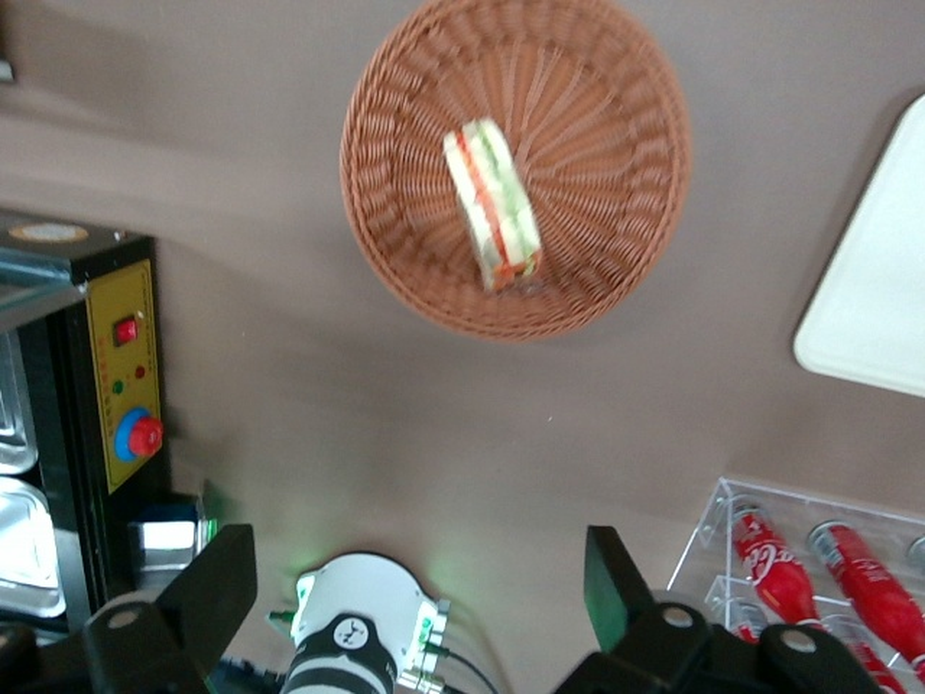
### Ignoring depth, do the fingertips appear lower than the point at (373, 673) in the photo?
No.

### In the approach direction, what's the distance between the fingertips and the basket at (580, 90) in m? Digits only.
0.364

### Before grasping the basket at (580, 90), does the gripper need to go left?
No.

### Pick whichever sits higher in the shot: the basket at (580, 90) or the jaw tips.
The basket at (580, 90).

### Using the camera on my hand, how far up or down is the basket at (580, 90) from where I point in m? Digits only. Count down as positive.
-0.225

